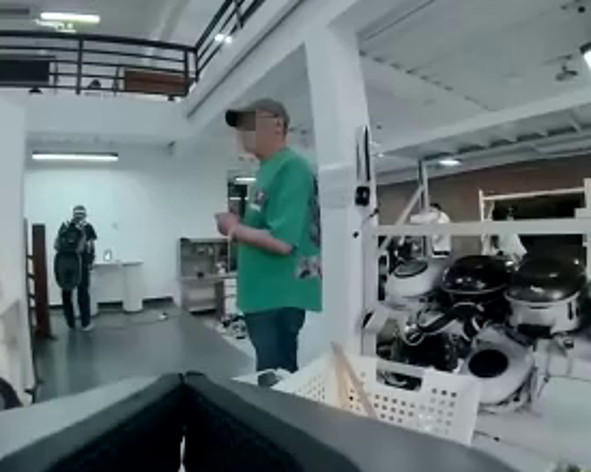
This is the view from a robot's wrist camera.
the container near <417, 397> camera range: 1.7 ft
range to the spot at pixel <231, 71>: 8.8 ft
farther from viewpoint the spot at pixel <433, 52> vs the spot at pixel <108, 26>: The spot at pixel <108, 26>
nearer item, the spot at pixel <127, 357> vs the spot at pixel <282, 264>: The spot at pixel <282, 264>
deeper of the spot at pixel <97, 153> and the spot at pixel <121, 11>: The spot at pixel <121, 11>
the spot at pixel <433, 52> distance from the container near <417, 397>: 9.9 ft
